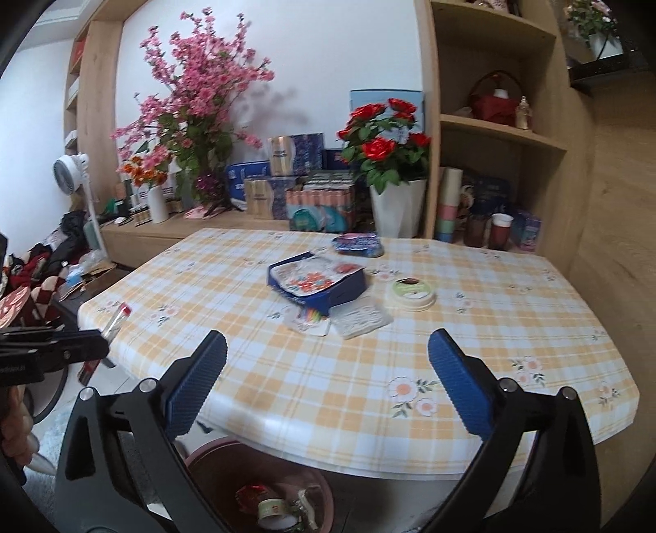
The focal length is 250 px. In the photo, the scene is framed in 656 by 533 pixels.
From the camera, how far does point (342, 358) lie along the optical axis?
326 millimetres

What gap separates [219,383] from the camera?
282 mm

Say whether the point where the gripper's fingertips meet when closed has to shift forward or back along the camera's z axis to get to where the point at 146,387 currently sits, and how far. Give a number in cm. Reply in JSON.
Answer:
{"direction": "back", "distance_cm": 6.9}

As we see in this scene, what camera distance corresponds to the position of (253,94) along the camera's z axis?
962mm

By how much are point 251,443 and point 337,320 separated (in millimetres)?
225

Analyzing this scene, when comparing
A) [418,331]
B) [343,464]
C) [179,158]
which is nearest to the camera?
[343,464]

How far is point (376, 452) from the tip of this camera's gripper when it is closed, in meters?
0.185

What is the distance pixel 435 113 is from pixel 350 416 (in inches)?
25.84

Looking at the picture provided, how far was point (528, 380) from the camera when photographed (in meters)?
0.242

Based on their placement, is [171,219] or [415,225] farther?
[171,219]

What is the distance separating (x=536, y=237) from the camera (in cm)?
63.1

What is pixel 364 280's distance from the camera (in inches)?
18.45

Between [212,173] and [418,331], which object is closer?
[418,331]

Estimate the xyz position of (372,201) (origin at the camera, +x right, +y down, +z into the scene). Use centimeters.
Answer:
(13.2, -18.2, 73.5)

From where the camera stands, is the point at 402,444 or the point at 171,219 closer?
the point at 402,444

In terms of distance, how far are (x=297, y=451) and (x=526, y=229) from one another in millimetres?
859

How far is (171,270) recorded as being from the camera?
56.9 cm

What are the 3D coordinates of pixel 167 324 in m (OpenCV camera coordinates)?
(-0.290, 0.112, 0.380)

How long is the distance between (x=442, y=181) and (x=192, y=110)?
100.8 cm

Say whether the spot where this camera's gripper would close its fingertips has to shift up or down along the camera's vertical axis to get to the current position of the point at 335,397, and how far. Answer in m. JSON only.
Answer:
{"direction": "down", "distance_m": 0.123}

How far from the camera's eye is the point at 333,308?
400mm

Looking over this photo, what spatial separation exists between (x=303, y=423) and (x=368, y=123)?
2.240ft

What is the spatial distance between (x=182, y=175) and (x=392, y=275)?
3.753ft

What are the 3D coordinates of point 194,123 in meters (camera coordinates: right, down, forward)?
(-0.598, -0.623, 0.885)

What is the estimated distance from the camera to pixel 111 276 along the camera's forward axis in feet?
2.738

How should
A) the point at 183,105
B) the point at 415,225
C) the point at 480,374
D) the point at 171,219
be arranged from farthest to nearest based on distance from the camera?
the point at 171,219 > the point at 183,105 > the point at 415,225 > the point at 480,374

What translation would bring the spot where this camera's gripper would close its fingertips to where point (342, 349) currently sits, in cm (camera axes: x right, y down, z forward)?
(1.9, 8.5, 21.3)
